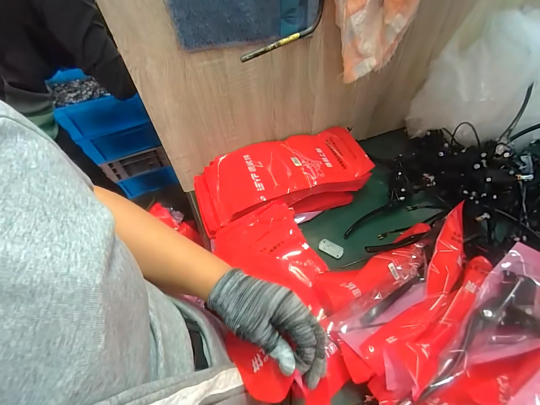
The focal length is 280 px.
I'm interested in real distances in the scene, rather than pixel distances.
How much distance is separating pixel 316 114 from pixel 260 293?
0.478 m

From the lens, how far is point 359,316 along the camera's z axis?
0.471 metres

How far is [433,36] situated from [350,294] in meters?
0.546

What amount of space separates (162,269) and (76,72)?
1375mm

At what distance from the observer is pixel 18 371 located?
11.8 cm

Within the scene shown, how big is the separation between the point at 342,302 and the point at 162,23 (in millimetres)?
516

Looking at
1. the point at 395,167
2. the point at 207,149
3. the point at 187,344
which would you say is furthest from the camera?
the point at 395,167

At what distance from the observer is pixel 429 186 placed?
2.163ft

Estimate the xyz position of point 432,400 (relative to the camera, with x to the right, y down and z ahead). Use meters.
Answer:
(0.221, 0.270, 0.380)

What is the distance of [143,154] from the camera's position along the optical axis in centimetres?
141.8

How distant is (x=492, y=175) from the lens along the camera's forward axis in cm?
61.3

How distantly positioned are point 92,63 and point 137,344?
2.386ft

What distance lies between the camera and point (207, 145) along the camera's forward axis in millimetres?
611

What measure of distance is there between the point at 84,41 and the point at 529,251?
3.121 feet

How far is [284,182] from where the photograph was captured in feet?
1.922

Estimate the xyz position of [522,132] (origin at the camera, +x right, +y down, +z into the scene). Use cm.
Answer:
(60.6, -16.9, 66.9)

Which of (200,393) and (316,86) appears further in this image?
(316,86)

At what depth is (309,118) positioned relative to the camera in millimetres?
652

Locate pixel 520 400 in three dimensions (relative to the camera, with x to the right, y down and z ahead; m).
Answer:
(0.257, 0.203, 0.286)

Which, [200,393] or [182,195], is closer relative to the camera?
[200,393]

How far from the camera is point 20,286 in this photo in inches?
4.78

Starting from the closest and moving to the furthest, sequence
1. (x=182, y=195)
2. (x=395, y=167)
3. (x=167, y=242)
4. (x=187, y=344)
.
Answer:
(x=187, y=344) → (x=167, y=242) → (x=395, y=167) → (x=182, y=195)

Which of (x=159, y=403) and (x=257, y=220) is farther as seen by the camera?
(x=257, y=220)
